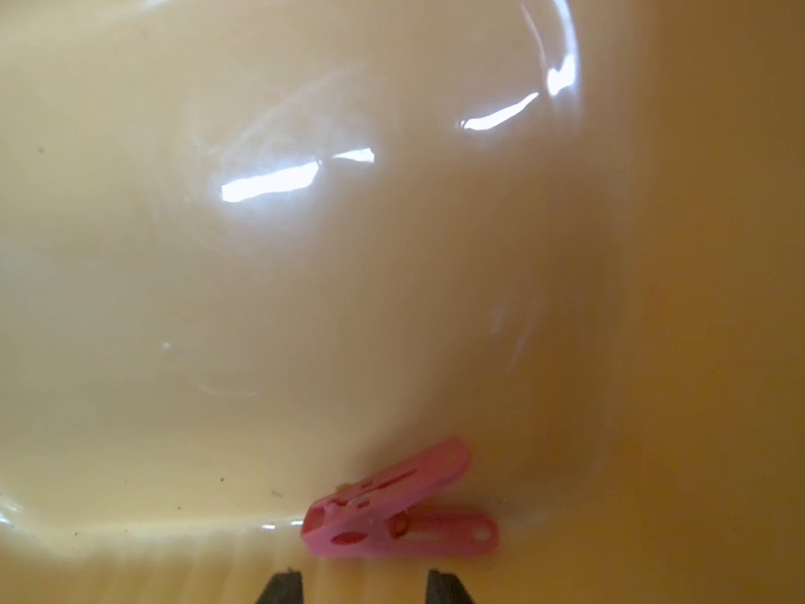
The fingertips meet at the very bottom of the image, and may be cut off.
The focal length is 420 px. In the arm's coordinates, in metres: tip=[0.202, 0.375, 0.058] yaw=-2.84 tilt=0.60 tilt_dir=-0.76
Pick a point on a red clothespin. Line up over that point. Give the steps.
Red clothespin: pixel (374, 518)
Where the gripper would land: (398, 548)
Gap right in the image ≈ -0.007 m
Gap up in the image ≈ 0.009 m
Image right, in the arm's axes = (cos(yaw), sin(yaw)) = (cos(-2.84), sin(-2.84)) = (-0.955, -0.297)
Image up, in the arm's axes = (-sin(yaw), cos(yaw)) = (0.297, -0.955)
Move = gap right × image right + gap up × image up = -0.007 × (-0.955, -0.297) + 0.009 × (0.297, -0.955) = (0.009, -0.007) m
Goal = tip + move = (0.202, 0.375) + (0.009, -0.007) = (0.211, 0.368) m
Length of the move = √(0.009² + (-0.007)²) = 0.011 m
Lined up already (within 0.02 m)? 0.011 < 0.02, so yes
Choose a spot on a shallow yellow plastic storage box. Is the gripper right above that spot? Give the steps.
Shallow yellow plastic storage box: pixel (182, 251)
Where the gripper would land: (398, 548)
Gap right in the image ≈ -0.049 m
Gap up in the image ≈ 0.078 m
Image right, in the arm's axes = (cos(yaw), sin(yaw)) = (cos(-2.84), sin(-2.84)) = (-0.955, -0.297)
Image up, in the arm's axes = (-sin(yaw), cos(yaw)) = (0.297, -0.955)
Move = gap right × image right + gap up × image up = -0.049 × (-0.955, -0.297) + 0.078 × (0.297, -0.955) = (0.070, -0.060) m
Goal = tip + move = (0.202, 0.375) + (0.070, -0.060) = (0.272, 0.315) m
Length of the move = √(0.070² + (-0.060)²) = 0.092 m
Lined up (within 0.02 m)? 0.092 ≥ 0.02, so no
